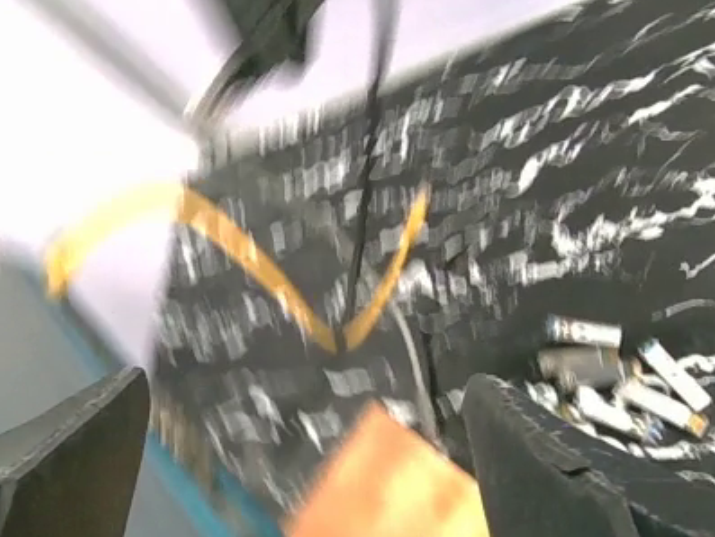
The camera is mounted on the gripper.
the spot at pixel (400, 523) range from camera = 54.0 cm.
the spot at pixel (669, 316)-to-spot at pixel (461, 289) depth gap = 10.8 cm.
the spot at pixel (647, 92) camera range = 61.1 cm.
